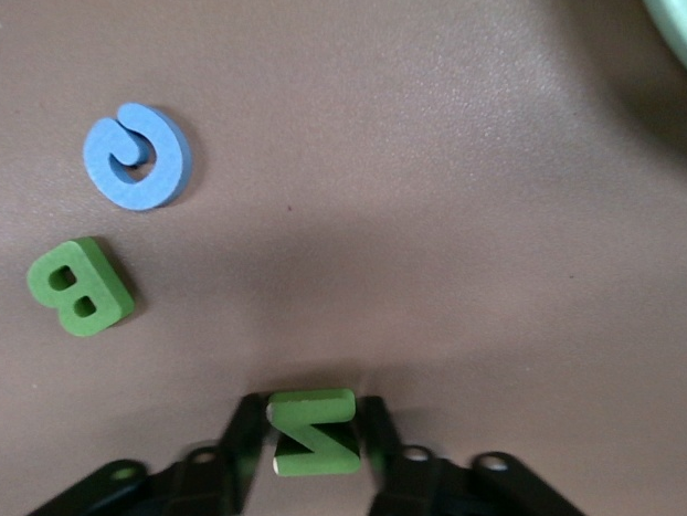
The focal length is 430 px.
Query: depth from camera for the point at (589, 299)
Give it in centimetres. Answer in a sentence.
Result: The point at (589, 299) has a depth from the camera of 14.2 cm.
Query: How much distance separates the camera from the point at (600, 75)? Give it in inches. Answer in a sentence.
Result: From where the picture was taken, the point at (600, 75) is about 5.1 in away.
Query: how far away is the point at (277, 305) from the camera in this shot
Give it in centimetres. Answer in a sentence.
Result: The point at (277, 305) is at a depth of 14.8 cm.
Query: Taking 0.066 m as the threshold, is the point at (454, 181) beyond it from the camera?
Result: Yes
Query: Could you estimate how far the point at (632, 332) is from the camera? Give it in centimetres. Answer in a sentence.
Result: The point at (632, 332) appears at a camera distance of 14.4 cm.
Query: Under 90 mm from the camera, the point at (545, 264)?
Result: No
